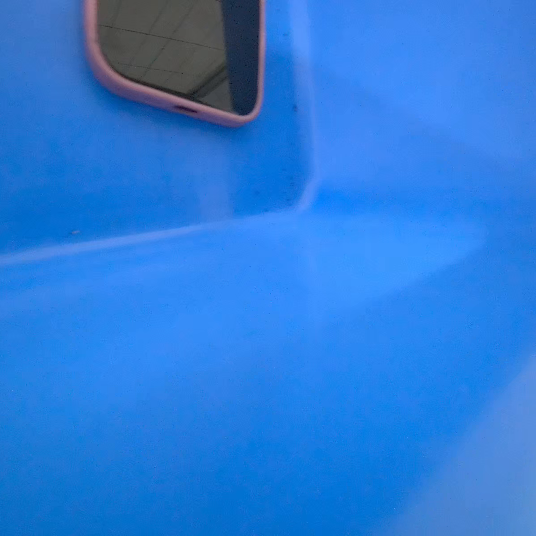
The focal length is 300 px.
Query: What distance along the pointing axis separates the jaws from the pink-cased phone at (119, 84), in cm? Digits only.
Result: 4.6
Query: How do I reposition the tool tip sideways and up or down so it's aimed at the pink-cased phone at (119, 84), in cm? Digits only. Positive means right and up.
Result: [-3.6, 9.3]
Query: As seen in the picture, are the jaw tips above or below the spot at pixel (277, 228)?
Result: below
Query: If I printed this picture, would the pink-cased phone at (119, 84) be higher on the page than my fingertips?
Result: yes
